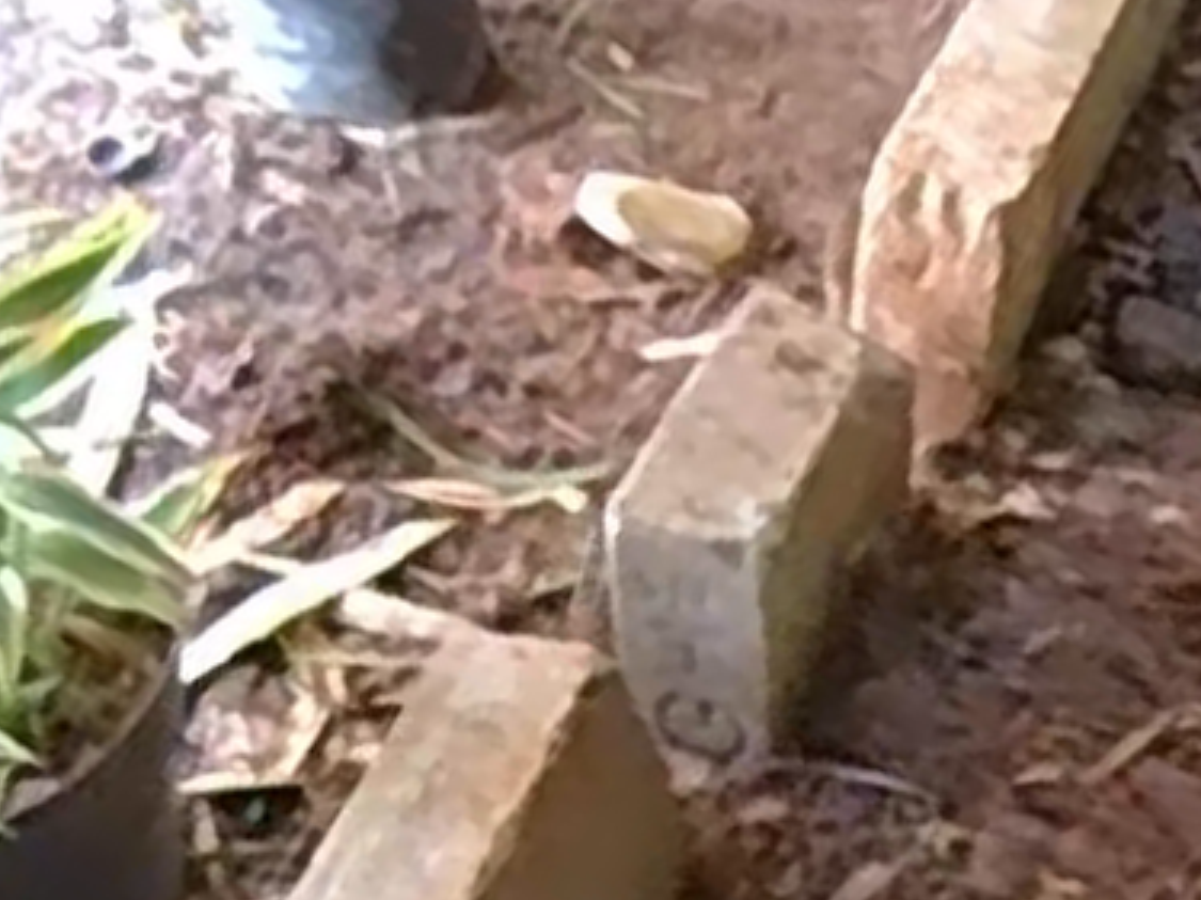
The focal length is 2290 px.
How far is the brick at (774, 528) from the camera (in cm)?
104.3
